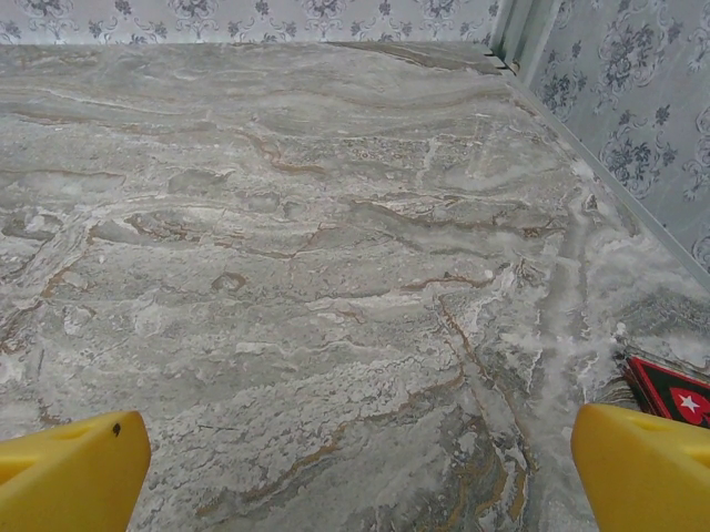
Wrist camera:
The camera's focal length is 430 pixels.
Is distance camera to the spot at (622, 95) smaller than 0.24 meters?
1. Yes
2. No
2
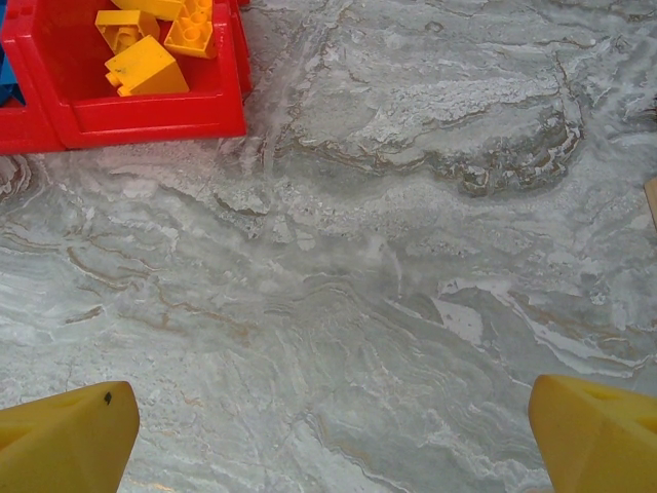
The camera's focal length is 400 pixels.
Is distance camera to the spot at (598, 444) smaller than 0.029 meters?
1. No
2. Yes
1
